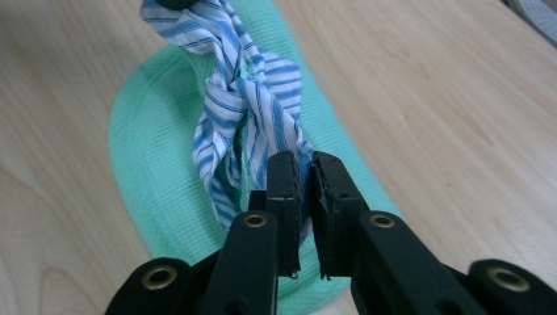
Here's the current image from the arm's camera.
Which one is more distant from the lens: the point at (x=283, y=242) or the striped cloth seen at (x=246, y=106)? the striped cloth seen at (x=246, y=106)
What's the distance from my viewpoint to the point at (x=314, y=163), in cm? about 9.0 centimeters
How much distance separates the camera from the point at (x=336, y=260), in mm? about 73 millimeters
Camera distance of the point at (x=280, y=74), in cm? about 11.0 centimeters
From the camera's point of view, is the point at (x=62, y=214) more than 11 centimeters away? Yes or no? yes
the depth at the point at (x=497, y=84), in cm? about 25.4 centimeters
